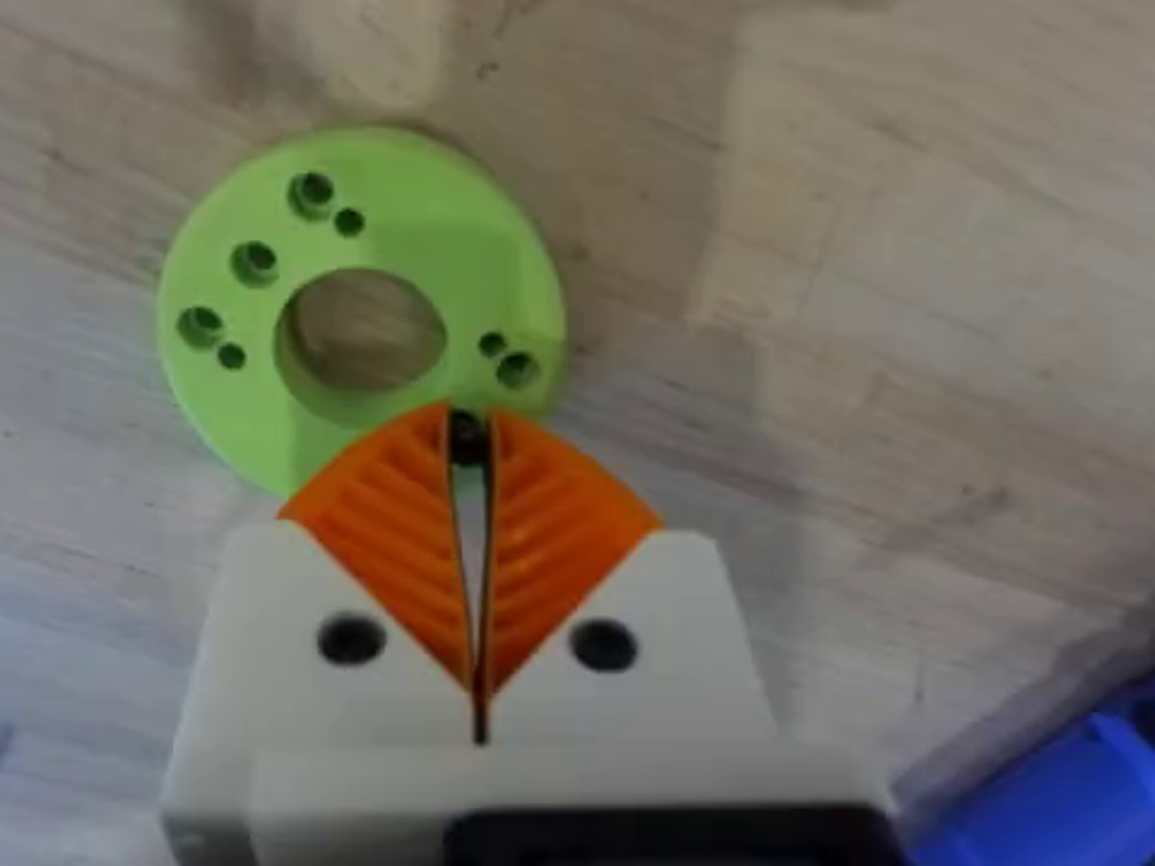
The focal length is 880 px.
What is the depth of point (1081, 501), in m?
0.234
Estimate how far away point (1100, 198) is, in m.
0.195
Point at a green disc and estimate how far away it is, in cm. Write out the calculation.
Location: (359, 200)
Edge pixels: (161, 356), (538, 238)
Apparent span = √((538 − 161)² + (356 − 238)²) = 395 px
Physical span ≈ 8.4 cm
Depth = focal length × physical span ÷ apparent span = 880 × 8.4 ÷ 395 = 18.7 cm
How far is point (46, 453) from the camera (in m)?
0.224
